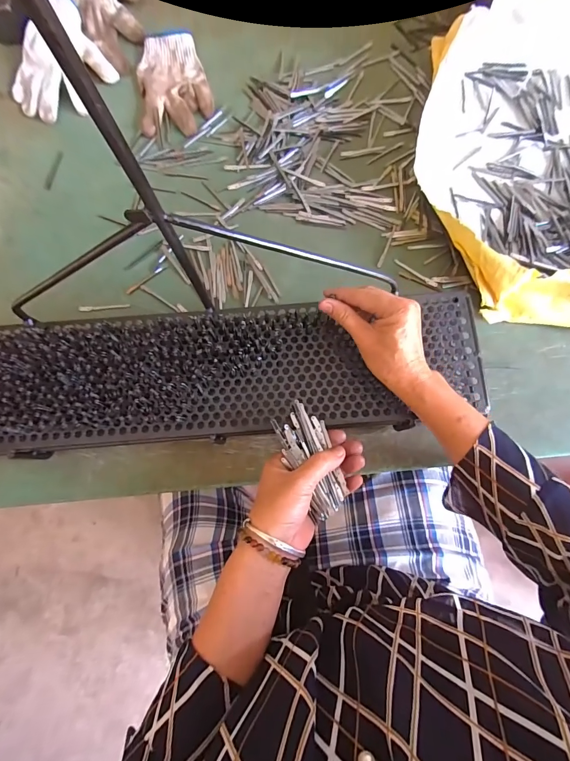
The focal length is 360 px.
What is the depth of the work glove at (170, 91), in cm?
55.3
